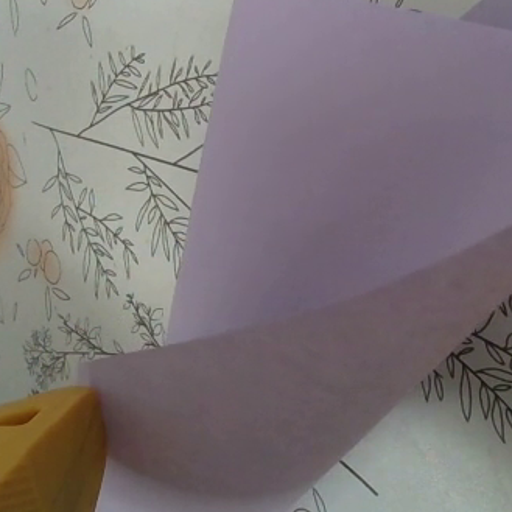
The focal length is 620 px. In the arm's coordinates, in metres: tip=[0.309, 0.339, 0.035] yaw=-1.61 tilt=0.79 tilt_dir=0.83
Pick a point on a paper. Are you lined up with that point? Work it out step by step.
Paper: at (383, 187)
Spot straight below the gripper: (352, 401)
Gap right in the image ≈ 0.004 m
Gap up in the image ≈ 0.036 m
Image right, in the arm's axes = (cos(yaw), sin(yaw)) = (cos(-1.61), sin(-1.61)) = (-0.039, -0.999)
Image up, in the arm's axes = (-sin(yaw), cos(yaw)) = (0.999, -0.039)
Move = gap right · image right + gap up · image up = 0.004 · (-0.039, -0.999) + 0.036 · (0.999, -0.039) = (0.036, -0.005) m
New position = tip + move = (0.309, 0.339) + (0.036, -0.005) = (0.345, 0.334) m
Length of the move = √(0.036² + (-0.005)²) = 0.036 m
Lined up (within 0.02 m)? 0.036 ≥ 0.02, so no
